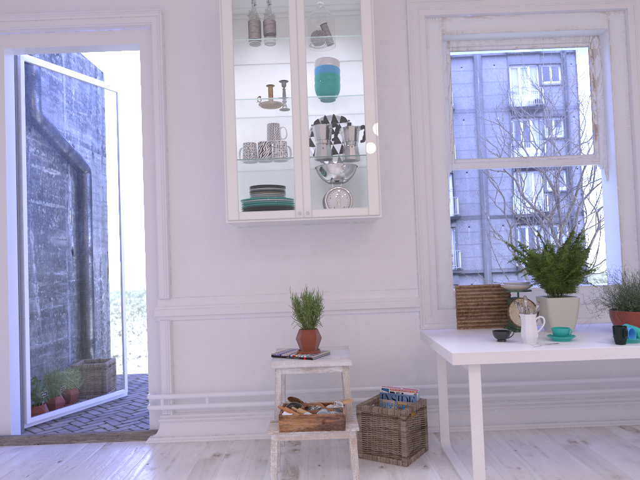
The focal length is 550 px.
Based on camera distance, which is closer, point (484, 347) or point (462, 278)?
point (484, 347)

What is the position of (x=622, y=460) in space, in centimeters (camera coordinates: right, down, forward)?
(146, 106, 267)

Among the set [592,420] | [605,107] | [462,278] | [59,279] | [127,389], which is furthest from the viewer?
[462,278]

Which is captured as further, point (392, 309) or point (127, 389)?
point (127, 389)

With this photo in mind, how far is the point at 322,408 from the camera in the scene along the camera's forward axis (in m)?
2.59

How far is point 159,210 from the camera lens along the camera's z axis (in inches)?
130

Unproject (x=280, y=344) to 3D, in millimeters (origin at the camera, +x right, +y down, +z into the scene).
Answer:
(-235, 621, 3289)

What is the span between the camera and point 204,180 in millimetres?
3323

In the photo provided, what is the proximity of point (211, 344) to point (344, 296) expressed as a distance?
2.74 ft

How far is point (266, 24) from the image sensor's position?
295cm

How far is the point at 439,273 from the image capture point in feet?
11.0

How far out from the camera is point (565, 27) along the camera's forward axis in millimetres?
3392

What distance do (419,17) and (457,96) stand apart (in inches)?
21.0

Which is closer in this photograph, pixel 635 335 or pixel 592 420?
pixel 635 335

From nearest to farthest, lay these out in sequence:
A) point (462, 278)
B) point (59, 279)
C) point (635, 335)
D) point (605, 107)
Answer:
point (635, 335), point (605, 107), point (59, 279), point (462, 278)

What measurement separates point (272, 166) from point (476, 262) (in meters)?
4.33

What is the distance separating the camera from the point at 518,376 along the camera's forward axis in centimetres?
328

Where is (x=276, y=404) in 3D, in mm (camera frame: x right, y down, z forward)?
(-212, 805, 2709)

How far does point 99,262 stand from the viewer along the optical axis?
412cm

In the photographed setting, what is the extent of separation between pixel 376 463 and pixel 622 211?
6.88 ft

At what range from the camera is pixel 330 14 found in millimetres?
2956

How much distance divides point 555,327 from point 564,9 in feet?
6.63

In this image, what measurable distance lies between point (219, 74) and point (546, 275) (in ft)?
7.14
